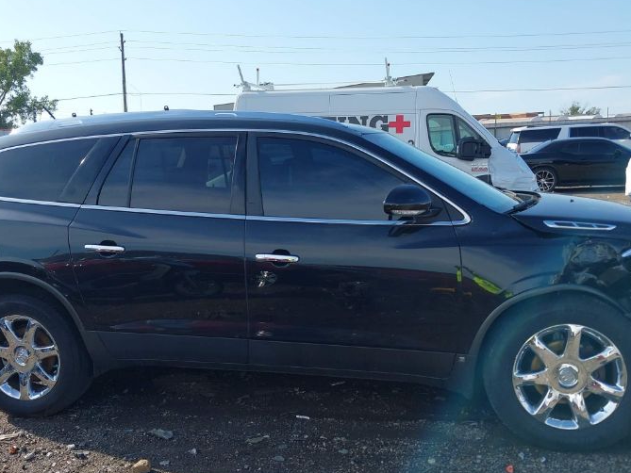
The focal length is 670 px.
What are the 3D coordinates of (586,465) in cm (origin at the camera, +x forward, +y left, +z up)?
(355, -141, -120)

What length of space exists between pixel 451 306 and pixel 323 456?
110cm

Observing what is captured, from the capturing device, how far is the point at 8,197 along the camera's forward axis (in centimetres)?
442

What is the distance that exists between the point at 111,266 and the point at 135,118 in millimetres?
1058

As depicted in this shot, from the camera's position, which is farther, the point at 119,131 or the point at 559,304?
the point at 119,131

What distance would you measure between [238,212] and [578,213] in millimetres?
2009

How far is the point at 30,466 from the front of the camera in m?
3.77

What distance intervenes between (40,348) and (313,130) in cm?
227

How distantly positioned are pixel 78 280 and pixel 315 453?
1805 millimetres

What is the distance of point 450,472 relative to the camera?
11.7 ft

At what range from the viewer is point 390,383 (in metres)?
4.71

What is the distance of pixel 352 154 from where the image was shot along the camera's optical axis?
4025 millimetres

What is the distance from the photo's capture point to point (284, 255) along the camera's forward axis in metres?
3.89

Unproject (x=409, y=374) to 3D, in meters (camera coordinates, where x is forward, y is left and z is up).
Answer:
(3.88, -0.54, -0.80)

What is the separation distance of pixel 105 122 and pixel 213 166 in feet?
2.98

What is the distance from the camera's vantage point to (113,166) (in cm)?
429

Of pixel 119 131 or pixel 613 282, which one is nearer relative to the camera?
pixel 613 282

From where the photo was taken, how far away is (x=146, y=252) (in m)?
4.07

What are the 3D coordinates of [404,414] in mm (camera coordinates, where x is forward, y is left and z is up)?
(4240, -557, -1118)

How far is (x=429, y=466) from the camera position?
3.60m
